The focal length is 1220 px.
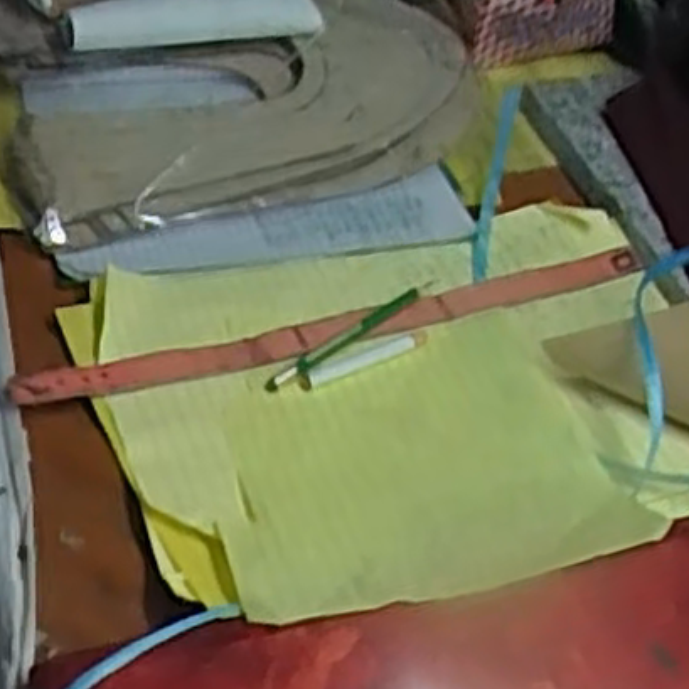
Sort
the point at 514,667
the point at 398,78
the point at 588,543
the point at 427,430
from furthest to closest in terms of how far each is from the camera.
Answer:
the point at 398,78 > the point at 427,430 > the point at 588,543 > the point at 514,667

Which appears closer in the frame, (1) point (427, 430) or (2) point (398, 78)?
(1) point (427, 430)

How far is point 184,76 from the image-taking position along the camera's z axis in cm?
79.6

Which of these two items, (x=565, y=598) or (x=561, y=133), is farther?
(x=561, y=133)

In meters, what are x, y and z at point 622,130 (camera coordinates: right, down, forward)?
(0.197, -0.152, 0.866)

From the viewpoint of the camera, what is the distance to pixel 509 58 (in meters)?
0.897

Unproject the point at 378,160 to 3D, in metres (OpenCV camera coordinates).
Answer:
(0.021, -0.117, 0.771)

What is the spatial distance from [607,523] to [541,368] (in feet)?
0.424

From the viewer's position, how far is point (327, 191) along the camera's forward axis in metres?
0.746

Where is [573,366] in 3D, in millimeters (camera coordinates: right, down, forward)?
(122, 12, 654)

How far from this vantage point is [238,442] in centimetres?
58.6

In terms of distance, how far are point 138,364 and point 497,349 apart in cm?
19.9

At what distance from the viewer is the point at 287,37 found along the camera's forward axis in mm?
803

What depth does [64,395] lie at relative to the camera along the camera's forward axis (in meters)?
0.595

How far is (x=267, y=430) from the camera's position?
597mm

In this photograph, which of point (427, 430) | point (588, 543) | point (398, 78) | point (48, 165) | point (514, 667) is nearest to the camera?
point (514, 667)

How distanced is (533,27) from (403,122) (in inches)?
6.03

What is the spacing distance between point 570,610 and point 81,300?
0.297 m

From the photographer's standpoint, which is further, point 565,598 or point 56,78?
point 56,78

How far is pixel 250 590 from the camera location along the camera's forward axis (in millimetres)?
504

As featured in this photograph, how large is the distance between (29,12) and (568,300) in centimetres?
38.3

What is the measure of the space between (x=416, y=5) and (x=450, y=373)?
1.162 feet

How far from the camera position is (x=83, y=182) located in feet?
2.313
